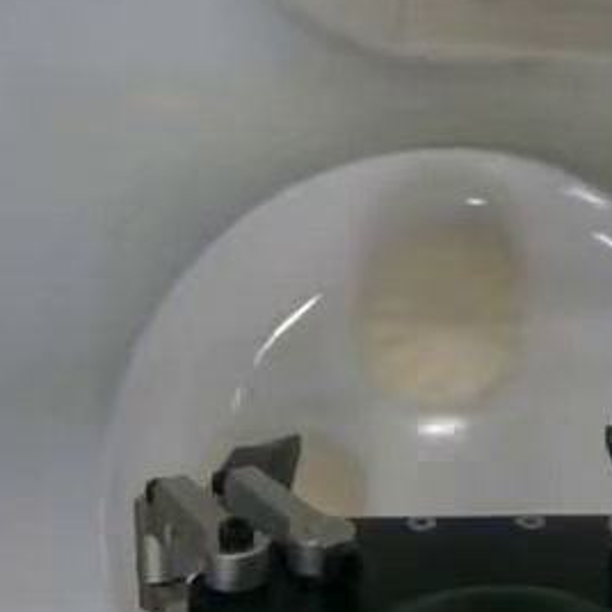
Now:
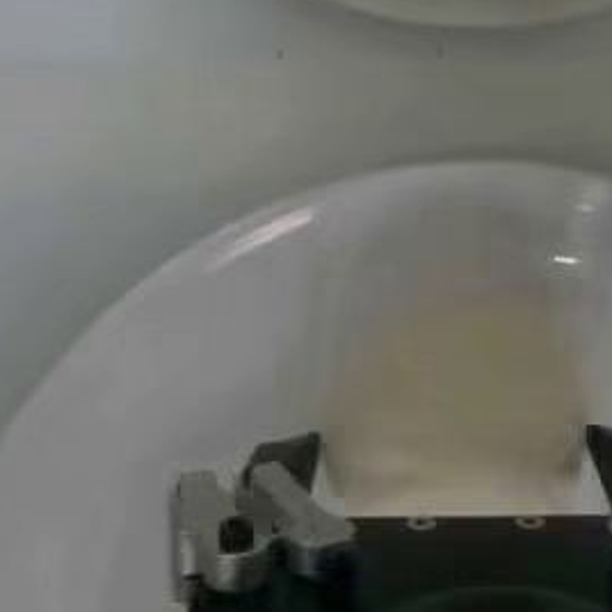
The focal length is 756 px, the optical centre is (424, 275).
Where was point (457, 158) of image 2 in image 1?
[445, 148]
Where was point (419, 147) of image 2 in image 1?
[420, 139]
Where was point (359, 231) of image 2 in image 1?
[381, 191]
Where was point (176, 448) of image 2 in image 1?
[258, 326]
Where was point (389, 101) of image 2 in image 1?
[401, 108]
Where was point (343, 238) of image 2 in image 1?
[370, 195]
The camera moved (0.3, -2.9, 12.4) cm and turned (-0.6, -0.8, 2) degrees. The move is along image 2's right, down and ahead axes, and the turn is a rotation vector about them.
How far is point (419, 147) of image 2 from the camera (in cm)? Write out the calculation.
Match in image 1: (420, 139)
Lens distortion: small
With the camera's turn undone = (420, 139) rotated by (0.6, 0.8, -2) degrees = (426, 131)
Parallax in y = 131 - 147 = -16 px
Pixels from centre = 131 - 275 = -144 px
Depth = (focal length × move down - pixels from centre × move ahead) / parallax = (756 × (-2.9) - (-144) × 12.4) / (-16) = (-2192.4 - (-1785.6)) / (-16) = -406.8 / (-16) = 25.4 cm
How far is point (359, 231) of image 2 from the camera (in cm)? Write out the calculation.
Match in image 1: (381, 191)
Lens distortion: small
With the camera's turn undone = (381, 191) rotated by (0.6, 0.8, -2) degrees = (388, 184)
Parallax in y = 184 - 231 = -47 px
Pixels from centre = 184 - 275 = -91 px
Depth = (focal length × move down - pixels from centre × move ahead) / parallax = (756 × (-2.9) - (-91) × 12.4) / (-47) = (-2192.4 - (-1128.4)) / (-47) = -1064 / (-47) = 22.6 cm
